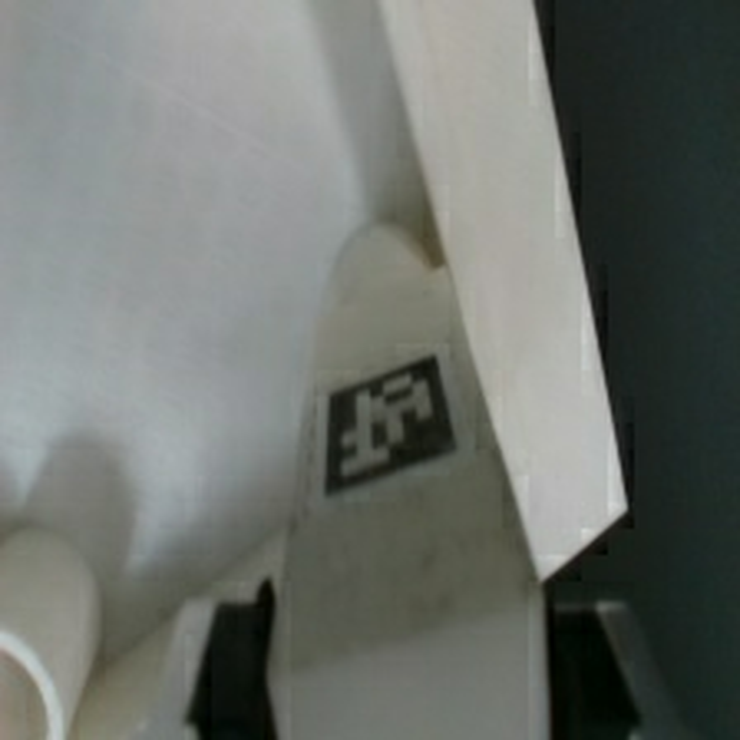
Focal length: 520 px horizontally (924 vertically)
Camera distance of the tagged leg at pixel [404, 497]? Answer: 7.0 cm.
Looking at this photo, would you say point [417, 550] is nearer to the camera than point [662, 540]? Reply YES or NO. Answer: YES.
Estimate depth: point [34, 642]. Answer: 13.8 cm.
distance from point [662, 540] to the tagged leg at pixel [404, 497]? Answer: 13.9 cm.
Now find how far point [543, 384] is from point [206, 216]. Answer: 9.1 cm.
